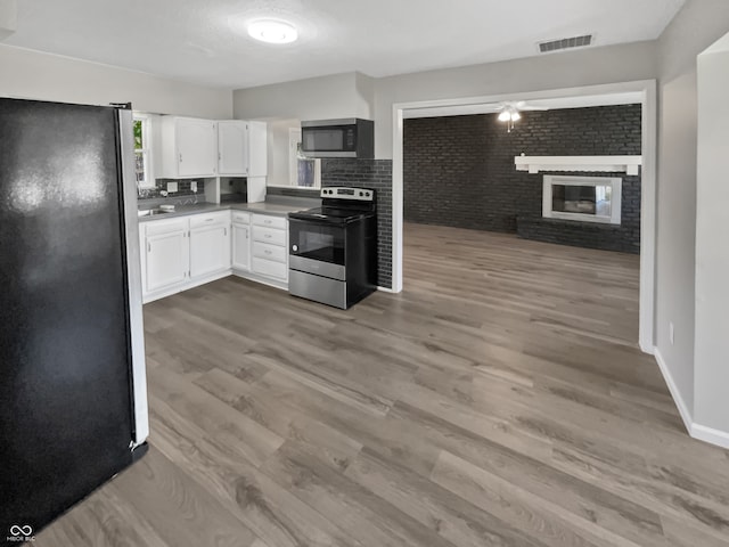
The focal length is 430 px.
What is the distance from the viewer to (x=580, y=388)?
2836 mm

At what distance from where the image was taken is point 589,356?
3.31 metres

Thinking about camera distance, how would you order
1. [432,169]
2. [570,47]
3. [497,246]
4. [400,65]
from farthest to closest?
1. [432,169]
2. [497,246]
3. [400,65]
4. [570,47]

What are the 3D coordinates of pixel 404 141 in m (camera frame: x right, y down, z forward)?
(0.94, -3.06, 9.97)

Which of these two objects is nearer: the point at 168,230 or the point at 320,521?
the point at 320,521

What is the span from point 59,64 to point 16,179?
126 inches

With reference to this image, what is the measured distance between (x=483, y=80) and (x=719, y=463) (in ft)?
11.0

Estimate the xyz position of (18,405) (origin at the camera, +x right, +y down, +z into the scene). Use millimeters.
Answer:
(-1301, 495, 1613)

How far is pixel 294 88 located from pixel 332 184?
3.78ft

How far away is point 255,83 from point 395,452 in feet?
14.8

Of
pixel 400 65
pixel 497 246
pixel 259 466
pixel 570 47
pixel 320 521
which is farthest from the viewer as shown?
pixel 497 246

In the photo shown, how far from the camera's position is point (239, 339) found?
142 inches

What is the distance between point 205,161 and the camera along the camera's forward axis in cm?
514

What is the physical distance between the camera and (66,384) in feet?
5.77

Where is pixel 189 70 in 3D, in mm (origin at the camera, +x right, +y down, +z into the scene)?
(-1768, -2056, 4336)

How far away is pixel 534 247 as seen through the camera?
24.7 ft

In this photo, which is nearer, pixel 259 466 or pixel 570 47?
pixel 259 466

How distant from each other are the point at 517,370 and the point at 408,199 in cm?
758

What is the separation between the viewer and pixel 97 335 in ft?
6.07

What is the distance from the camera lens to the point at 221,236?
5.16m

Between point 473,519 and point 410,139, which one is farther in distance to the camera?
point 410,139

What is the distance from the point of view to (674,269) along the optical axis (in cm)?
271

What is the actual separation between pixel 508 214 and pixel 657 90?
582 centimetres
